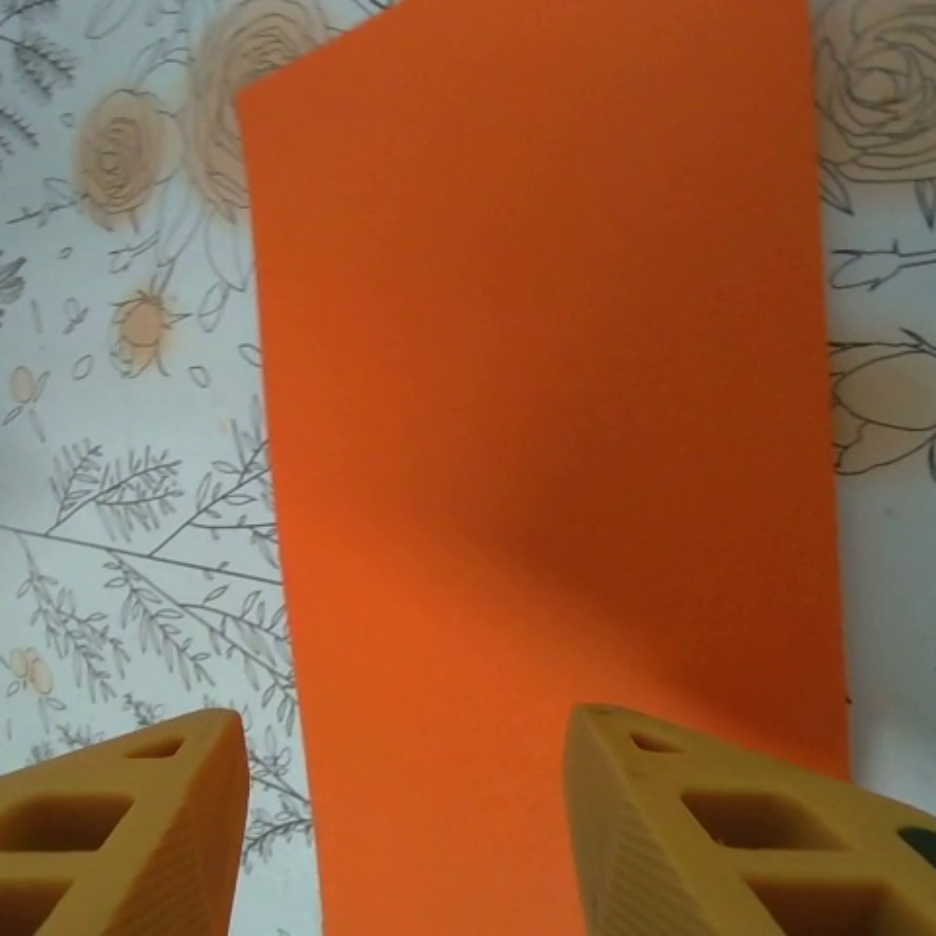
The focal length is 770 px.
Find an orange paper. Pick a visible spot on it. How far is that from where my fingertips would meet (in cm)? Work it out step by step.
Where the fingertips would meet: pixel (406, 746), depth ≈ 9.4 cm
Orange paper: pixel (537, 215), depth ≈ 11.7 cm
Forward = object depth − fingertip depth = 11.7 − 9.4 = 2.3 cm
Right of the fingertips ≈ 2.0 cm
Down from the fingertips ≈ -7.2 cm
Distance = √(forward² + right² + down²) = √(2.3² + 2.0² + (-7.2)²) = 7.8 cm
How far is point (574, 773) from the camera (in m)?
0.091
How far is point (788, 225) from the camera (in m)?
0.099
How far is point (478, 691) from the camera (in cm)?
13.1
